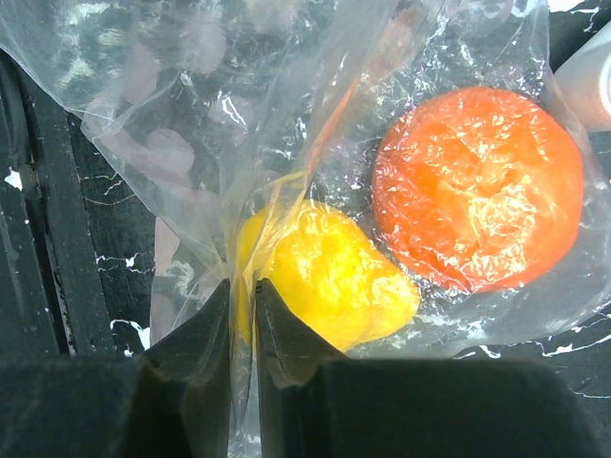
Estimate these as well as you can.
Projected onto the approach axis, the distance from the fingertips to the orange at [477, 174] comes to 0.033 meters.
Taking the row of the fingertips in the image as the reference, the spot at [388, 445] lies below it.
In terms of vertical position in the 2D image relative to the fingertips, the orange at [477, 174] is further up.
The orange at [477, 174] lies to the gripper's right.
